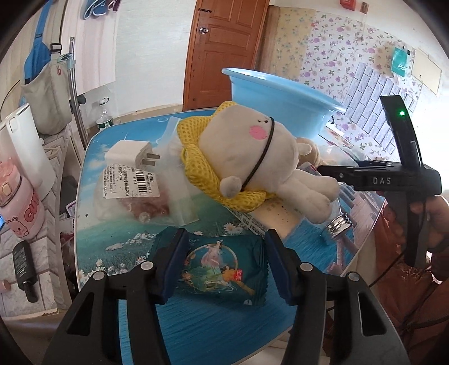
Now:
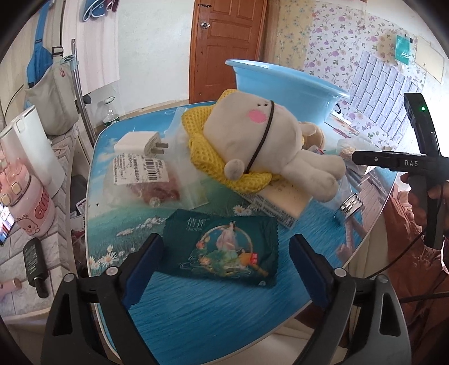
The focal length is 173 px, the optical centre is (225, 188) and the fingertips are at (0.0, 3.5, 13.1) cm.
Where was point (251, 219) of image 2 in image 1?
[243, 239]
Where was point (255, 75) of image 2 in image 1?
[252, 86]
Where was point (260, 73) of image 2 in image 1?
[257, 84]
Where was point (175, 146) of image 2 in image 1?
[167, 158]
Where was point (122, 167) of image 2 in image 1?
[112, 179]
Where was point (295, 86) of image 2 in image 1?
[291, 98]
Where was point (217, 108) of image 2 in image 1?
[215, 120]
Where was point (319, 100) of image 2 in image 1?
[314, 114]
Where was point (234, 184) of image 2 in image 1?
[229, 201]
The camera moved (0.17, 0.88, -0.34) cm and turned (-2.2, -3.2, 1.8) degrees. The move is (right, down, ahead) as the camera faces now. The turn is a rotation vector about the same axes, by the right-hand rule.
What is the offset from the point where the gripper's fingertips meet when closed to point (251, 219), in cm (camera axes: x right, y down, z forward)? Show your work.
In image 1: (243, 239)
Lens distortion: too large to triangulate
Depth ≈ 12.5 cm
Right of the camera = (x − centre x) × depth / focal length = (251 − 225) × 12.5 / 173 = 1.9 cm
Down from the camera = (y − centre y) × depth / focal length = (219 − 188) × 12.5 / 173 = 2.2 cm
Offset = (right, down, depth) − fingertips = (1.9, 2.2, 12.5) − (0.0, 3.5, 13.1) = (1.9, -1.3, -0.6) cm
Between the fingers? maybe
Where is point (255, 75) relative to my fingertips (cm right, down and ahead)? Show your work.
In image 1: (252, 86)
Lens distortion: too large to triangulate
Depth ≈ 21.8 cm
Right of the camera ≈ 4.6 cm
Down from the camera ≈ -16.9 cm
Offset = (right, down, depth) − fingertips = (4.6, -16.9, 21.8) − (0.0, 3.5, 13.1) = (4.6, -20.4, 8.7) cm
Between the fingers? no
